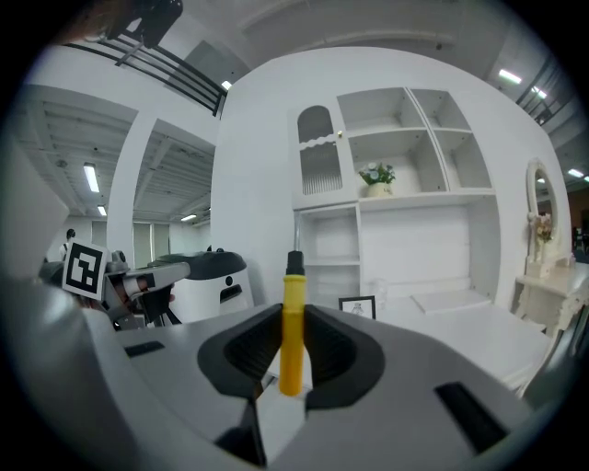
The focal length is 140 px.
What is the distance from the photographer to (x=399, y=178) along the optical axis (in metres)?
0.650

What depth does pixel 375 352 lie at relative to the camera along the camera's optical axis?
43 millimetres

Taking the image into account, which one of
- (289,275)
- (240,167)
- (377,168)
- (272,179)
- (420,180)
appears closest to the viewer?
(289,275)

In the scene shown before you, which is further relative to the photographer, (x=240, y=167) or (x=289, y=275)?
(x=240, y=167)

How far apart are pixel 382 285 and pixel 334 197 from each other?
0.460 m

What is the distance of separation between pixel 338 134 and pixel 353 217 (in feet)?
1.474

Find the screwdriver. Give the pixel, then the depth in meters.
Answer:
[292, 353], 0.093 meters

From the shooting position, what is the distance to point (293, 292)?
107 millimetres

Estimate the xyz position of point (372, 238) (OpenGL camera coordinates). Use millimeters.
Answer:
(430, -15, -727)

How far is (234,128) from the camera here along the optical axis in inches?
49.40

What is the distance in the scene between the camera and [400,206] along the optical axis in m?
0.608

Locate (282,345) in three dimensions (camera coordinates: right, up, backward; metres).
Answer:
(-0.012, -0.090, -0.096)

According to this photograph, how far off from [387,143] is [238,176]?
1.170m

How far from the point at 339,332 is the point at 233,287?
79.6cm

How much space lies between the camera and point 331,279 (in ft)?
2.688

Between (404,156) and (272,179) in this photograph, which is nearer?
(404,156)

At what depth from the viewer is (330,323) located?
74 millimetres

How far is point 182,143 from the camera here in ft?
3.952
